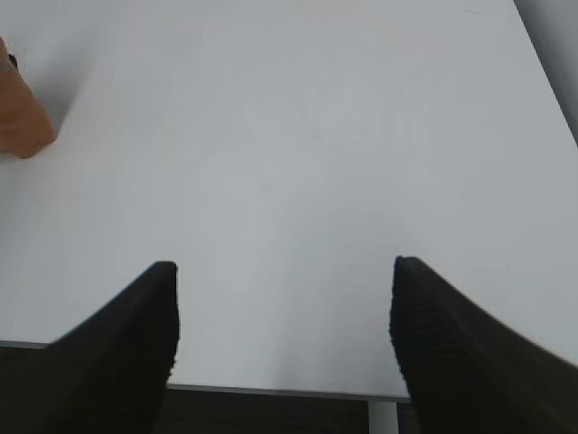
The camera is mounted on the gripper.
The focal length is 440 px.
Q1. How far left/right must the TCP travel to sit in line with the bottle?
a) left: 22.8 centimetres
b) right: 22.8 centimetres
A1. a

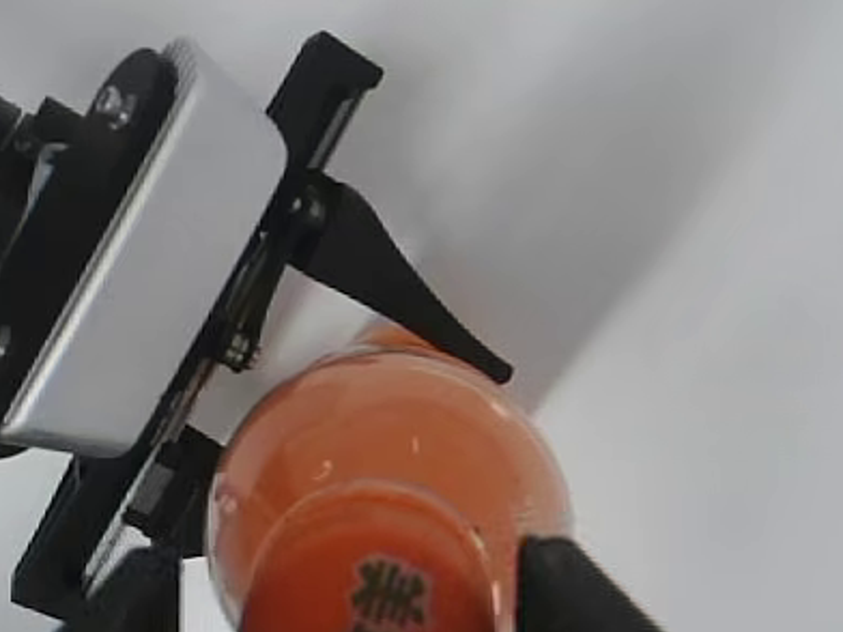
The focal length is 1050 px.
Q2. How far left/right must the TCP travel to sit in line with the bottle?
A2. Right: 0.4 centimetres

